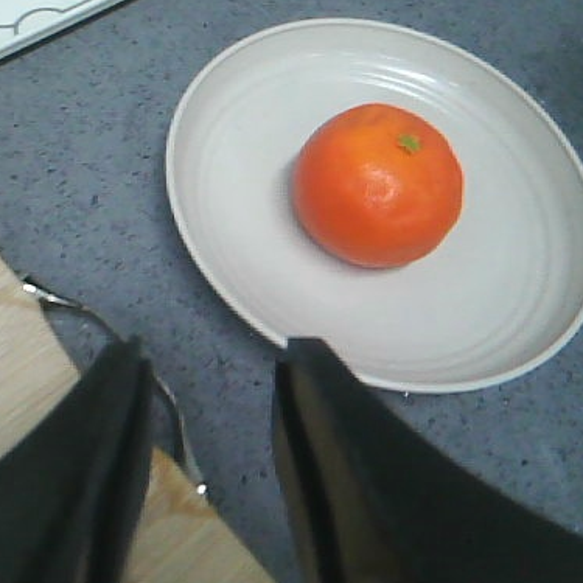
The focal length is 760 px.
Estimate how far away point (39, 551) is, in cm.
6.4
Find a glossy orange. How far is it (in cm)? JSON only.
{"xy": [377, 174], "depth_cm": 30.8}
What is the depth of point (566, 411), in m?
0.326
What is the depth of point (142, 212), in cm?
34.8
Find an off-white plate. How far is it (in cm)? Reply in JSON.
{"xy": [473, 314], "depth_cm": 34.3}
